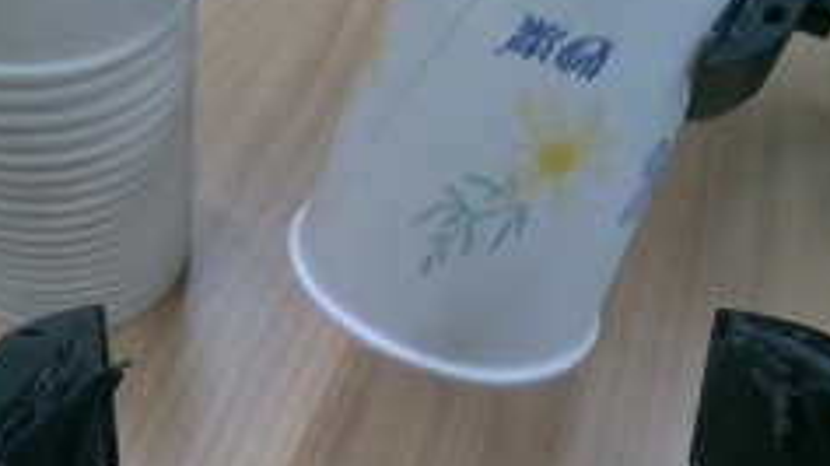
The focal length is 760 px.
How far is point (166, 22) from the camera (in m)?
0.155
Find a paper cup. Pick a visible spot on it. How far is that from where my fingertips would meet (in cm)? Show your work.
Where the fingertips would meet: at (396, 353), depth ≈ 11.2 cm
Paper cup: at (513, 117), depth ≈ 12.3 cm
Forward = object depth - fingertip depth = 12.3 - 11.2 = 1.1 cm
Right of the fingertips ≈ 2.0 cm
Down from the fingertips ≈ -3.8 cm
Distance = √(forward² + right² + down²) = √(1.1² + 2.0² + (-3.8)²) = 4.4 cm
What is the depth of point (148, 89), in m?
0.163
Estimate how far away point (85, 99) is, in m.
0.152
